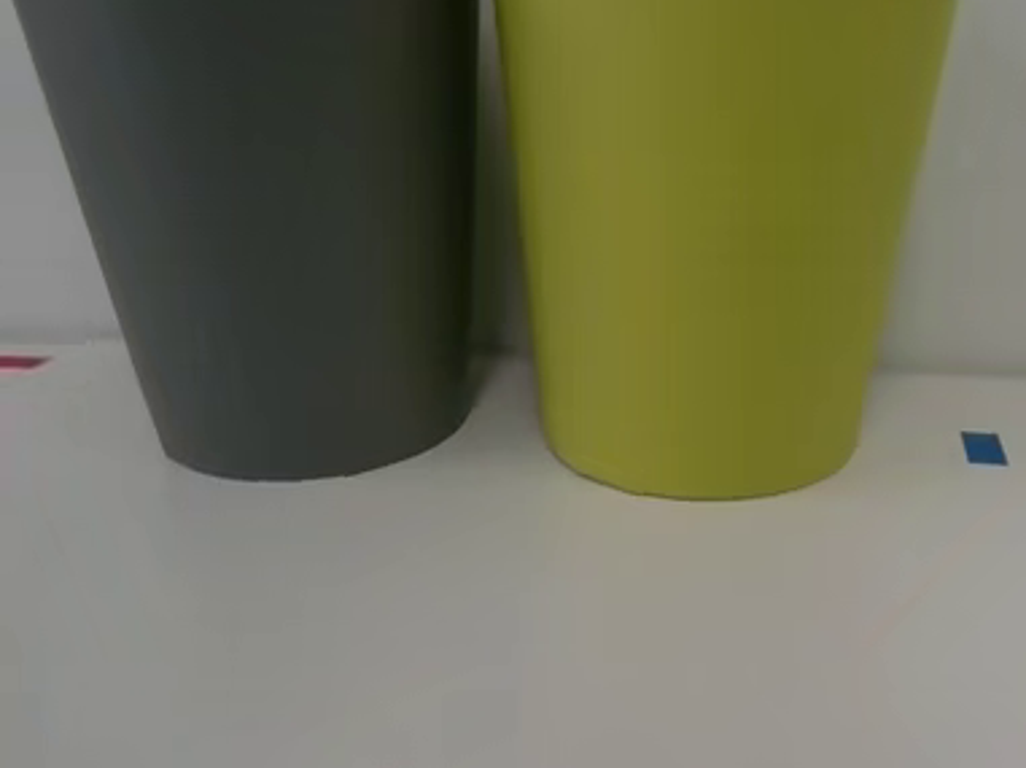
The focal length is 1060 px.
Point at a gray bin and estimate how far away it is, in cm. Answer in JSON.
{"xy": [276, 184], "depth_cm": 41.9}
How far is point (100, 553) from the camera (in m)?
0.430
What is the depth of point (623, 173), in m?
0.405
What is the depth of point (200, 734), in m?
0.329
